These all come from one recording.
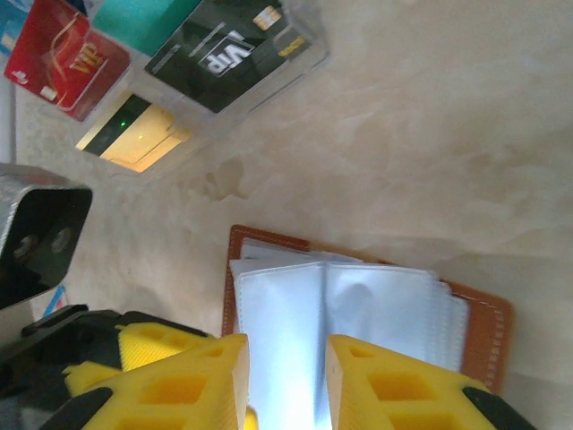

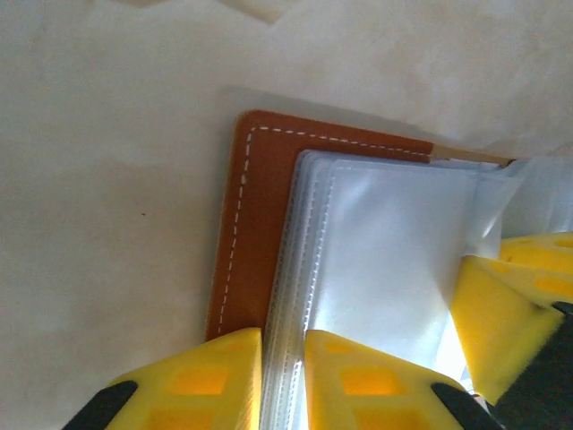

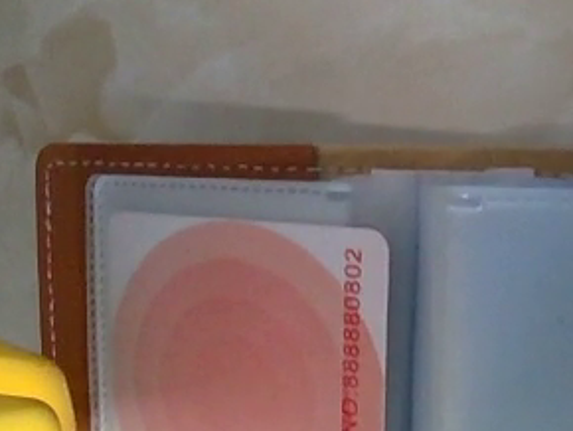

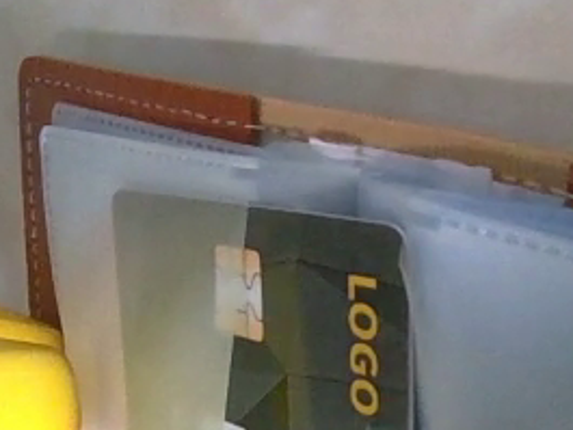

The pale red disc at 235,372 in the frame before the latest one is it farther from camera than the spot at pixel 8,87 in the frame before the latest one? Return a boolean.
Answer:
False
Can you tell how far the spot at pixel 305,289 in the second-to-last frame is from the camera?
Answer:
Around 11.3 centimetres.
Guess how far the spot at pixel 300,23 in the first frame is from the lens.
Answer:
Around 17.3 centimetres.
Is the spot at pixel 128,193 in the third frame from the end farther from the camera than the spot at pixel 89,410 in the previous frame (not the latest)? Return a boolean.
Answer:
False
